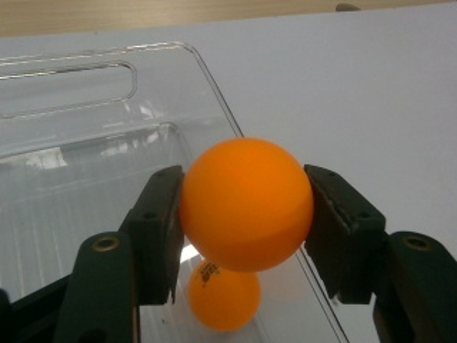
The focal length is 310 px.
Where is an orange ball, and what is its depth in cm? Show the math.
Location: (224, 290)
Edges: (188, 289), (257, 307)
Span in pixels = sqrt((257 - 188)^2 + (307 - 289)^2) = 71 px
Real span ≈ 3.7 cm
Distance from the camera = focal length * real span / span in pixels = 310 * 3.7 / 71 = 16.2 cm
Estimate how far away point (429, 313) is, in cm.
4.6
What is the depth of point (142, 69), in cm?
27.5
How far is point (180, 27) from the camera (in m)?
0.31
